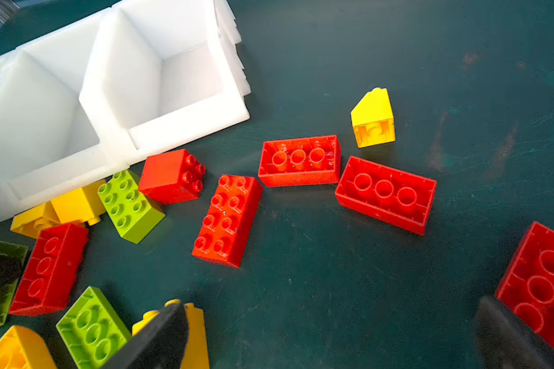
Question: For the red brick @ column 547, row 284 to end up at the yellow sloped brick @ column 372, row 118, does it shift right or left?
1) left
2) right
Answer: 1

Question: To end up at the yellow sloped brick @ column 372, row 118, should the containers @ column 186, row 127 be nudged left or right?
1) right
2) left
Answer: 1

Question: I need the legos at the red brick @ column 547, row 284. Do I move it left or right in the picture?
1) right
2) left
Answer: 1

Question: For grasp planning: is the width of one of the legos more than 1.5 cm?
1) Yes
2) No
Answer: 1

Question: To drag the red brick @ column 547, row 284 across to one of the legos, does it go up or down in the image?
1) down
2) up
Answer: 2

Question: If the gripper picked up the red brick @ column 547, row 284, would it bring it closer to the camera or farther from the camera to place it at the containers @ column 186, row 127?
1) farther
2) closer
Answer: 1

